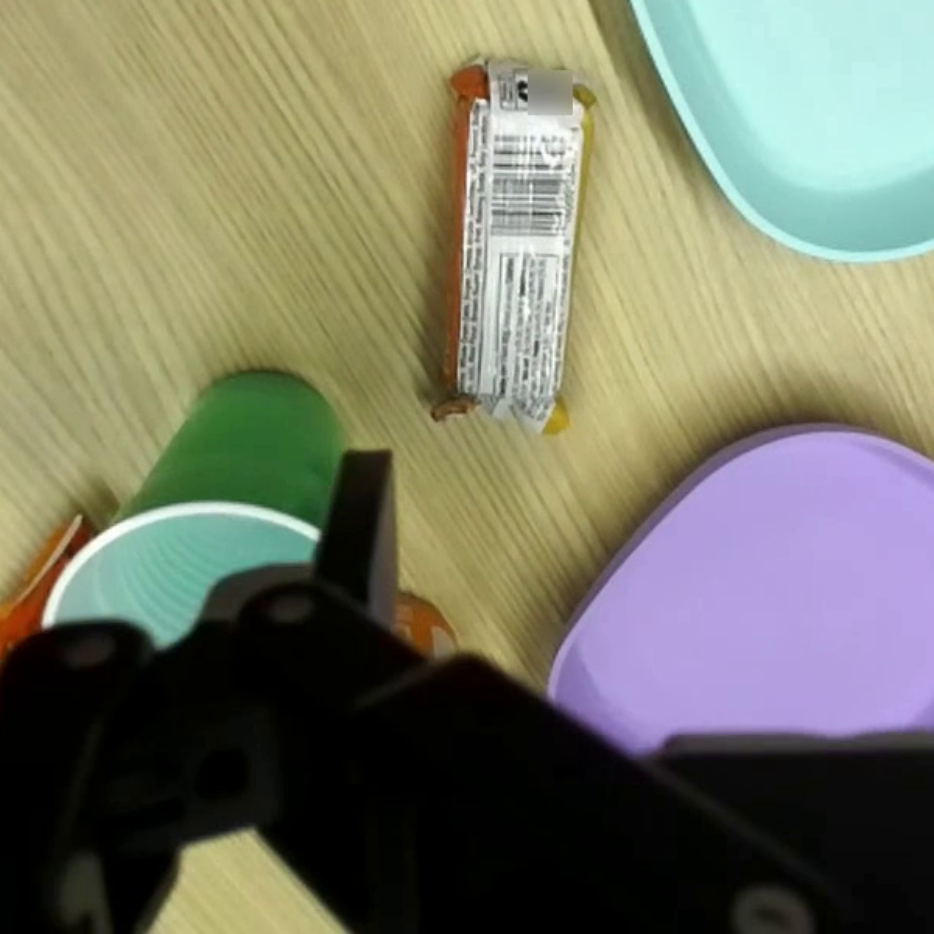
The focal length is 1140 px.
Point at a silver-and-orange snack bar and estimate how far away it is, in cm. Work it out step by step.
Location: (520, 249)
Edge pixels: (493, 415), (525, 63)
Span in the image = √((525 − 493)² + (415 − 63)²) = 353 px
Real span ≈ 11.7 cm
Distance = focal length × real span ÷ span in the image = 1140 × 11.7 ÷ 353 = 37.8 cm
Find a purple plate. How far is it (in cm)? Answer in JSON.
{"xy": [804, 590], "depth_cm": 45.8}
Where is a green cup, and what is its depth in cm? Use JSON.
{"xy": [252, 445], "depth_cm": 33.2}
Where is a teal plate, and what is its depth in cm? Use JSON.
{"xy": [912, 2], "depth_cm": 36.7}
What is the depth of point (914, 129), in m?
0.384
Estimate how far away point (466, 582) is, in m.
0.444
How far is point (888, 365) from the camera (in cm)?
42.2
